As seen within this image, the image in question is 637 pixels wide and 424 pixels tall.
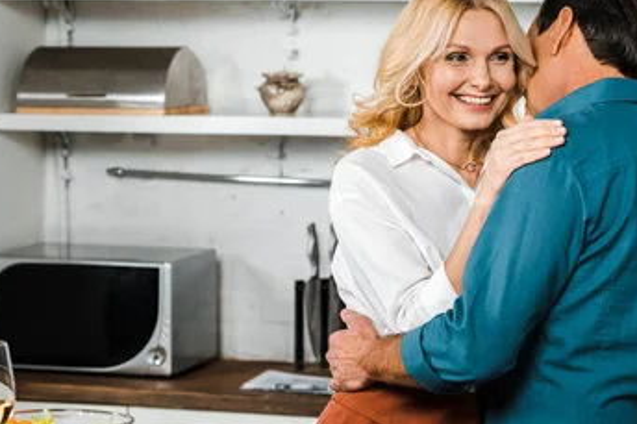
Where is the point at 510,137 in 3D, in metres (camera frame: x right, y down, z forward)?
(0.30, -0.12, 2.38)

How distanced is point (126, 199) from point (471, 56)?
2179mm

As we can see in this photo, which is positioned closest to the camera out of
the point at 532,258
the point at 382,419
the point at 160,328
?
the point at 532,258

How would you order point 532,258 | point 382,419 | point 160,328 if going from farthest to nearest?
point 160,328 → point 382,419 → point 532,258

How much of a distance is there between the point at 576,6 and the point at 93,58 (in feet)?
7.27

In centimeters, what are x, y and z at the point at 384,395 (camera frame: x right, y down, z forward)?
(11, 32, 268)

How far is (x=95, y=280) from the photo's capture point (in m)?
4.21

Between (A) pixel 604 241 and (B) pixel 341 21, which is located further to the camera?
(B) pixel 341 21

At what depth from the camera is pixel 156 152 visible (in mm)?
4707

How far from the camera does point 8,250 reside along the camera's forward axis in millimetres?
4513

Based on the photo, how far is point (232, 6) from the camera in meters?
4.58

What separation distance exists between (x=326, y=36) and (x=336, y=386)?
2.01m

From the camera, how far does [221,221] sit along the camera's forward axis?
466 cm

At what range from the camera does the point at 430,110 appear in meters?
2.81

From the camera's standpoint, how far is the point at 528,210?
7.44 feet

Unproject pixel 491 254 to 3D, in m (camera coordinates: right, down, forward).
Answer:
(0.26, 0.06, 2.26)

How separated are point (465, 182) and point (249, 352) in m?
1.93

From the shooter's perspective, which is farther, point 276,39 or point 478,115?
point 276,39

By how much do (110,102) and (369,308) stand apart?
1803 millimetres

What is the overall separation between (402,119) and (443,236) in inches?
9.9

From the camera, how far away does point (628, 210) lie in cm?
229

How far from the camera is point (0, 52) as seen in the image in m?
4.48
